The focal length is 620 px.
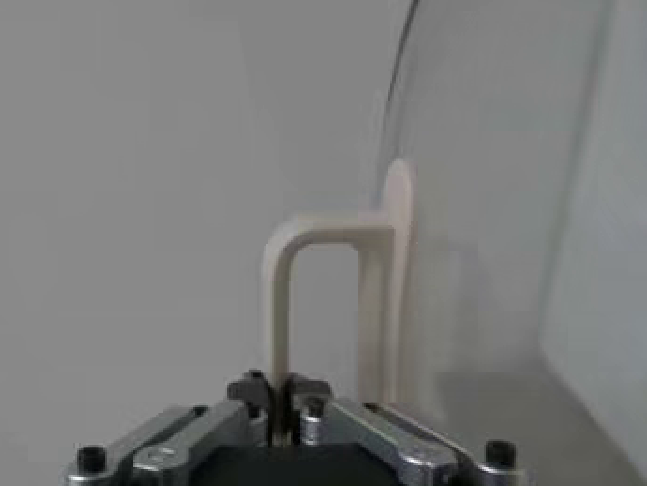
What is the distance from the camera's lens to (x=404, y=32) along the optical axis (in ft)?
1.706

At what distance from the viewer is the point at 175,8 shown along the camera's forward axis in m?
0.499

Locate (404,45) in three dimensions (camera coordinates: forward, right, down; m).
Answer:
(0.523, 0.065, -0.163)

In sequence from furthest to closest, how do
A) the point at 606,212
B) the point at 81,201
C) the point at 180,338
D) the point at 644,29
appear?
the point at 180,338 > the point at 81,201 > the point at 606,212 > the point at 644,29

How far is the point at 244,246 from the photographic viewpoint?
0.562 m

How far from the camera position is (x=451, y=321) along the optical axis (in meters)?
0.607

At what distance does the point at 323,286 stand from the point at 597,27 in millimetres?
313

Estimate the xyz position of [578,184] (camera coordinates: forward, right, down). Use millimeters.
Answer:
(550, 212, -49)

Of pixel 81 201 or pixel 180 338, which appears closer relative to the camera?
pixel 81 201

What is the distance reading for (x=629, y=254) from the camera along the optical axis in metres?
0.473

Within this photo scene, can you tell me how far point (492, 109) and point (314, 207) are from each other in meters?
0.173

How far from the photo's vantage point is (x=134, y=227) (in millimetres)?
550

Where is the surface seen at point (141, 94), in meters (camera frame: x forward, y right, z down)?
(0.517, -0.158, -0.128)

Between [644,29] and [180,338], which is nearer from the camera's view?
[644,29]

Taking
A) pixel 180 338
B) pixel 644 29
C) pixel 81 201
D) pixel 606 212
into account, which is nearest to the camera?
pixel 644 29

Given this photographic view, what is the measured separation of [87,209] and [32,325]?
0.133 metres

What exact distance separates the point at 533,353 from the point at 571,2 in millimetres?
312

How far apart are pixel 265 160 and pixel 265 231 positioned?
0.065 metres

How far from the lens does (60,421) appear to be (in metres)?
0.601

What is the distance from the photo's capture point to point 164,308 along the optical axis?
0.574 meters

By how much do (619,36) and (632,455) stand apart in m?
0.310

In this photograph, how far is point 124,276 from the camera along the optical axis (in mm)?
562

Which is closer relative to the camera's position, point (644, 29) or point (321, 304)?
point (644, 29)
